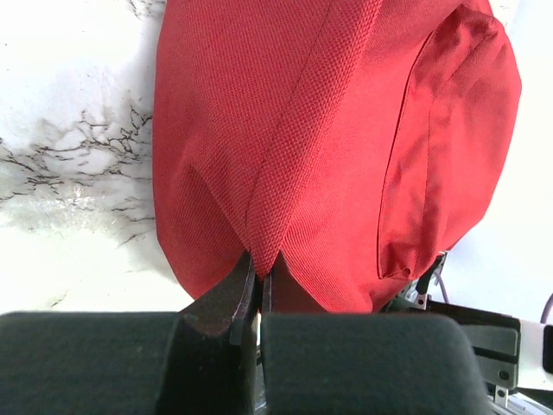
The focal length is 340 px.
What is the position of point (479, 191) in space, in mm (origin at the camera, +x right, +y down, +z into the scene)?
(206, -21, 345)

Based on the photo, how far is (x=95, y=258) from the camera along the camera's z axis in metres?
0.20

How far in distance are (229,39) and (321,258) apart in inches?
4.84

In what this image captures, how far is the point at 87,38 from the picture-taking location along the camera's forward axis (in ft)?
0.52

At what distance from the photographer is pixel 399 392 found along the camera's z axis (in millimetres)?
29

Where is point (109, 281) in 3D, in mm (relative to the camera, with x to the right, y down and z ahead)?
(-104, 43, 206)

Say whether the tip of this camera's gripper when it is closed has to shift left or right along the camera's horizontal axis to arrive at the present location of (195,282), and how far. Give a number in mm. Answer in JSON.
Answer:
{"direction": "left", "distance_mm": 36}

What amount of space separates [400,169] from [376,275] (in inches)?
3.83

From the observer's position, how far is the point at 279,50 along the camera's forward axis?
116 millimetres

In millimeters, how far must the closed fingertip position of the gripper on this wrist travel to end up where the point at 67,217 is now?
110

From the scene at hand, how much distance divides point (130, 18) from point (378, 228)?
0.764 feet

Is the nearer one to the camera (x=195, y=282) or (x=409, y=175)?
(x=195, y=282)

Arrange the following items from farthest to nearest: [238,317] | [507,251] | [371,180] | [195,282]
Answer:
[507,251]
[371,180]
[195,282]
[238,317]

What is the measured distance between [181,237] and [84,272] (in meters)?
0.07

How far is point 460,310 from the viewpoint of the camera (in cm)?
33.9

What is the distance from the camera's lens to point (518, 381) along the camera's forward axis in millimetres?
301

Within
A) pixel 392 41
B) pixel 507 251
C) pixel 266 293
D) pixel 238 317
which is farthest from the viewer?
pixel 507 251

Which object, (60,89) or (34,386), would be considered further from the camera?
(60,89)

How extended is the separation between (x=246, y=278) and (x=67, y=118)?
0.13 m

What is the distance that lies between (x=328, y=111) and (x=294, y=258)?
8.6cm

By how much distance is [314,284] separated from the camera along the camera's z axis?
189mm

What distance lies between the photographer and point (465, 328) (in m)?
0.31

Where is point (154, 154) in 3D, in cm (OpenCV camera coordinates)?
(-6.7, -3.1, 18.1)

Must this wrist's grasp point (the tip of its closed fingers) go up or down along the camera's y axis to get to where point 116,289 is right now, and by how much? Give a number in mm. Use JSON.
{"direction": "down", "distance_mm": 30}

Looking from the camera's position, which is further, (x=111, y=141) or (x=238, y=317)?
(x=111, y=141)

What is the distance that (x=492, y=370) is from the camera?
0.982 feet

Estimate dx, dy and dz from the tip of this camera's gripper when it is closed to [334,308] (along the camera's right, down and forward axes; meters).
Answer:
(0.041, 0.041, 0.059)
